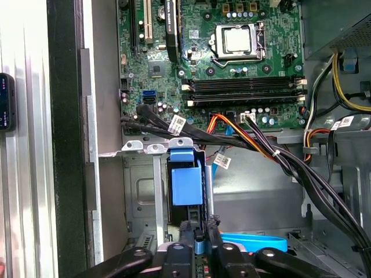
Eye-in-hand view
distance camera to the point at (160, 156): 0.17 m
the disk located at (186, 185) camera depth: 0.16 m
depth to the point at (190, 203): 0.16 m
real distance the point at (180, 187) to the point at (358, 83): 0.31 m
